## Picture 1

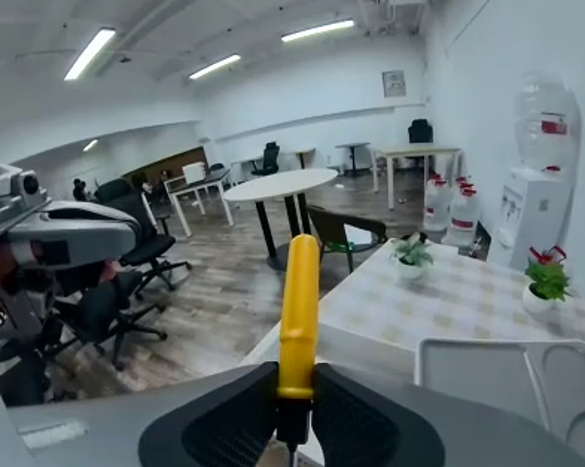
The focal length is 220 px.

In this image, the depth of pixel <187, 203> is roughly 564 centimeters.
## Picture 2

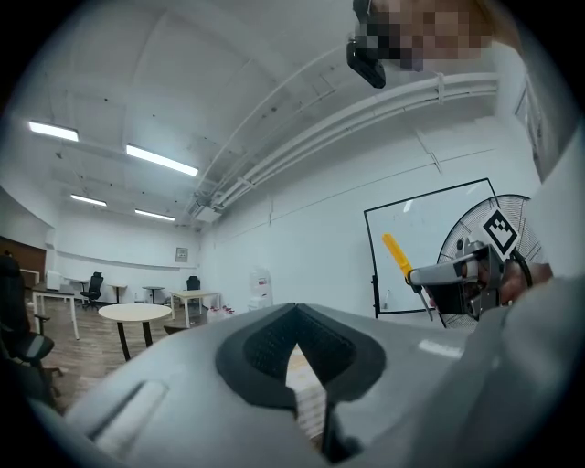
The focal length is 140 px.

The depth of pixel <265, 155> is 258 centimeters.
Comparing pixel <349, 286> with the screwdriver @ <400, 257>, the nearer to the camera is the screwdriver @ <400, 257>.
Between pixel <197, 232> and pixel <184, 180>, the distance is 285 centimeters.
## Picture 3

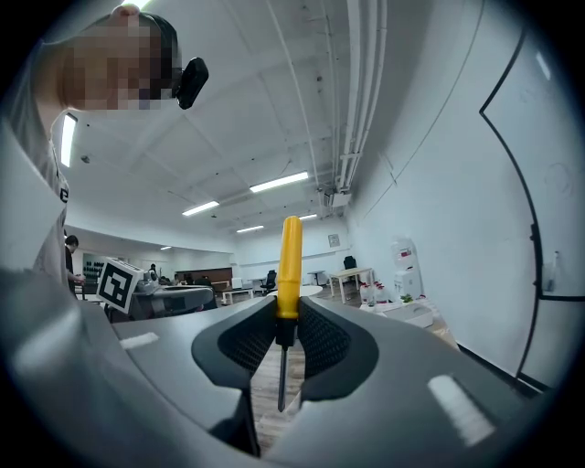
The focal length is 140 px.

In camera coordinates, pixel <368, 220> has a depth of 313 centimeters.
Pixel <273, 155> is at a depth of 285 centimeters.
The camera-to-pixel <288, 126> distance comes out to 221 centimeters.
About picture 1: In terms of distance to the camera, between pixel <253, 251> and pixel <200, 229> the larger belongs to pixel <200, 229>.
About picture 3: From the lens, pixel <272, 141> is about 249 centimeters away.
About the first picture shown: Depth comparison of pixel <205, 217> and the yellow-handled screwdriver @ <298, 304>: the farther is pixel <205, 217>.
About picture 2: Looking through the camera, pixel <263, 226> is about 247 centimeters away.
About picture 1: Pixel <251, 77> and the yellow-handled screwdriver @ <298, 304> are 625 centimeters apart.
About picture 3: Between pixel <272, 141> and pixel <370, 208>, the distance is 255 centimeters.
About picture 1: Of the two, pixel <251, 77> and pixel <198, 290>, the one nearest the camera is pixel <198, 290>.
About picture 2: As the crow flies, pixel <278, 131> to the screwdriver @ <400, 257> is 223 centimeters.
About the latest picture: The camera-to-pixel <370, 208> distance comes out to 286 centimeters.
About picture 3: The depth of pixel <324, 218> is 599 centimeters.
